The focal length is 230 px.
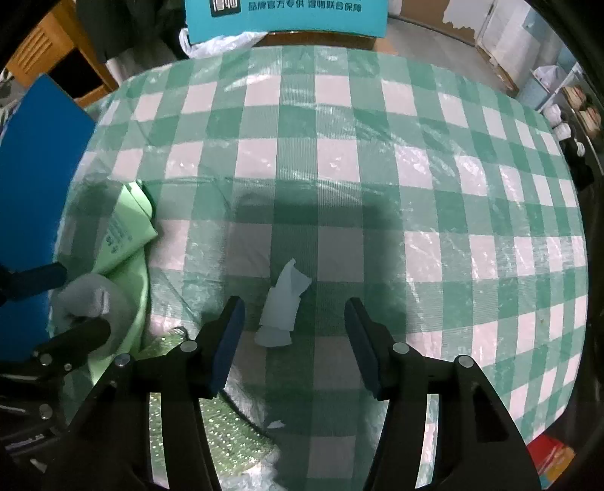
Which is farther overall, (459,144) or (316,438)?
(459,144)

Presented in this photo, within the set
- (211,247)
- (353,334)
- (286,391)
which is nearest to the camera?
(353,334)

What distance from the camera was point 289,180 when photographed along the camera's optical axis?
156 millimetres

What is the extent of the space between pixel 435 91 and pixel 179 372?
0.889 ft

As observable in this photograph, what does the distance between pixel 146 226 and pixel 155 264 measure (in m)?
0.028

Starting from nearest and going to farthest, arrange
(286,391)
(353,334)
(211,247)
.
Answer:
1. (353,334)
2. (286,391)
3. (211,247)

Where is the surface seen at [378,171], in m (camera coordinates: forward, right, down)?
(0.154, 0.062, -0.053)

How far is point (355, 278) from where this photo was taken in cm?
14.1

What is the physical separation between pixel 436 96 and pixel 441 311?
0.623 ft

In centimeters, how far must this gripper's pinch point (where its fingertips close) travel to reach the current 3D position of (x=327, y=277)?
2.9

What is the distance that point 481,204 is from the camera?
0.472 feet

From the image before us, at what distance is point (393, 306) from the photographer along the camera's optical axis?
0.445 ft

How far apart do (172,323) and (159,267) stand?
0.040 metres

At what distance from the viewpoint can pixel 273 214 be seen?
15.2cm

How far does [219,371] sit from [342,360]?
84 millimetres

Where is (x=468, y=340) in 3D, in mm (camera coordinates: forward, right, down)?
(124, 129, 70)

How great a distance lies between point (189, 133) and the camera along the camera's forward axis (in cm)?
16.4

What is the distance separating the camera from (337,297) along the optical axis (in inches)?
5.48

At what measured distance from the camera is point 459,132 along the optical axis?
153 mm

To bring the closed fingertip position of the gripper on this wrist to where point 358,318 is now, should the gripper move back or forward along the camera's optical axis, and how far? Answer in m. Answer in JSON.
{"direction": "back", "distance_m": 0.034}

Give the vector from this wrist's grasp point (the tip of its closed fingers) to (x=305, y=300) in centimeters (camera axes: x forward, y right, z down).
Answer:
(1.0, 0.7, -0.2)

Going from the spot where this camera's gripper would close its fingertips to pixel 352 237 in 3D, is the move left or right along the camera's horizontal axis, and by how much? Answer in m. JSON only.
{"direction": "right", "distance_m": 0.037}

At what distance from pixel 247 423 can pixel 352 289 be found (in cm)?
11.0

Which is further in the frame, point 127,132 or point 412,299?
point 127,132

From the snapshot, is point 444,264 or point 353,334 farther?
point 444,264

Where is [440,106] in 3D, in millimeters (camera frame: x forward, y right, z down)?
(155, 137, -128)

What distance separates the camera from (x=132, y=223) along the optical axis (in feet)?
0.459
